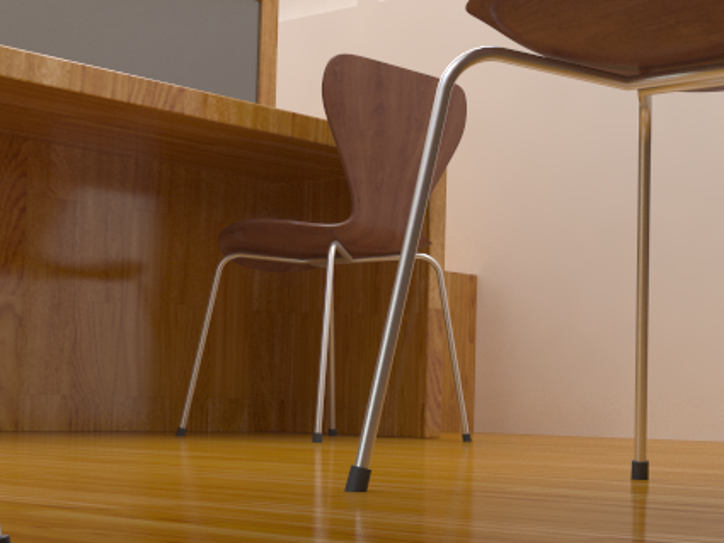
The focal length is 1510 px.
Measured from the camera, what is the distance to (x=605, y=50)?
1.20 metres

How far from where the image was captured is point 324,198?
10.9 ft

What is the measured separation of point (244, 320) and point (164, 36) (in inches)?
24.8

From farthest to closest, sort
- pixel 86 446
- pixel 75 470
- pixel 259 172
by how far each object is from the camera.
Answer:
pixel 259 172 → pixel 86 446 → pixel 75 470

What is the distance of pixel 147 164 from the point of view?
10.3 ft

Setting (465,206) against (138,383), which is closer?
(138,383)

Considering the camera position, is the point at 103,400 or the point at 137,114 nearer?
the point at 137,114

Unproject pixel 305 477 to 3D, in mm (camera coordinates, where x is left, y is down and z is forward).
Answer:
(51, 189, 1383)

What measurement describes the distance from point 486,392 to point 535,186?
21.8 inches

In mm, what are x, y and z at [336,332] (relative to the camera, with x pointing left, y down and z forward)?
(54, 133, 3265)

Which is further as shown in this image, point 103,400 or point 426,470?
point 103,400

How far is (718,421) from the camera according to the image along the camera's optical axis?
3.46m

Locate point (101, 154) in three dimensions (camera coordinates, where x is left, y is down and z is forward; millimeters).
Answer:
(517, -233, 3069)

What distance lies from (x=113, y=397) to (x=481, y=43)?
5.07 ft

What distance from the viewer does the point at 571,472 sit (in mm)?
1610

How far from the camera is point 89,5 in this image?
3123mm

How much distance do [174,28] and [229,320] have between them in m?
0.64

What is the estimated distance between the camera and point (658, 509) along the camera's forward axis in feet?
3.38

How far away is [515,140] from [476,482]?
2.66m

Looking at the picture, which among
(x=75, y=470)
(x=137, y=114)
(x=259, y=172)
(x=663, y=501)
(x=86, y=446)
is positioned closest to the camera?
(x=663, y=501)

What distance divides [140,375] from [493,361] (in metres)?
1.14

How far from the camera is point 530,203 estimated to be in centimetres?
389

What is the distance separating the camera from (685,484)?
1.40 m
